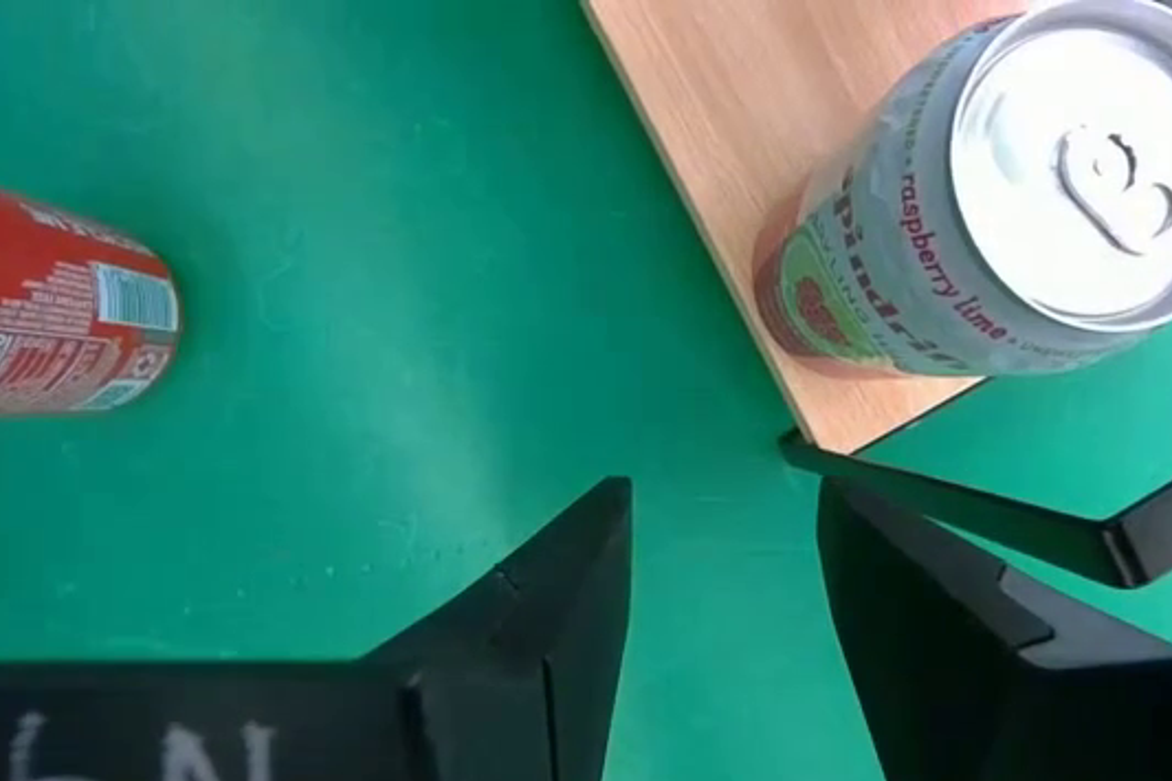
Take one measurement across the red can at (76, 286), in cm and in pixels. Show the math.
True size ≈ 5.6 cm
Endpoints: (76, 218), (76, 410)
Size in the image = 410 − 218 = 192 px
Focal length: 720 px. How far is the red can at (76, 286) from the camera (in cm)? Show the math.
Depth = focal length × true size ÷ size in the image = 720 × 5.6 ÷ 192 = 21.0 cm
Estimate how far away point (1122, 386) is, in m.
0.299
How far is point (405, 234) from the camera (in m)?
0.265
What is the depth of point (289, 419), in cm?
26.0
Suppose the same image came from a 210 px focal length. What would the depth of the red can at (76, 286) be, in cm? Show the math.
Depth = focal length × true size ÷ size in the image = 210 × 5.6 ÷ 192 = 6.1 cm
